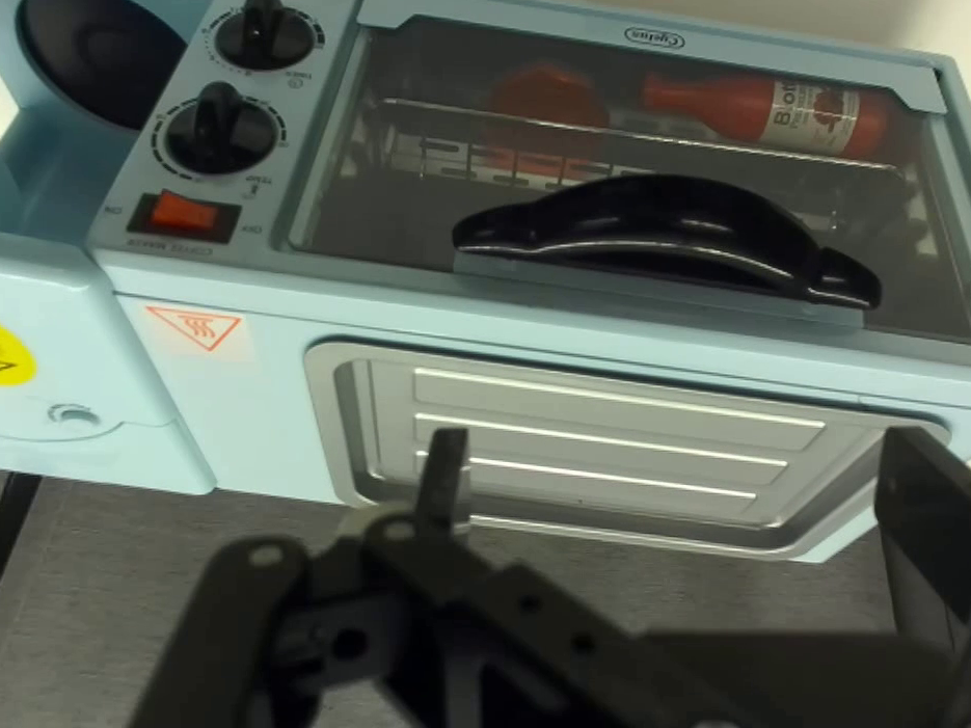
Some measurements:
Q1. Straight-line distance, the black handle at x=679, y=227 to the red bottle at x=799, y=116? Report lengths in cm. A rough figure will do.
A1. 12 centimeters.

Q2. Please, the length of the red bottle at x=799, y=116? Report lengths in cm. A rough figure will do.
A2. 10 centimeters.

Q3. Which one is closer to the lens, the red bottle at x=799, y=116 or the black handle at x=679, y=227, in this image?
A3. The black handle.

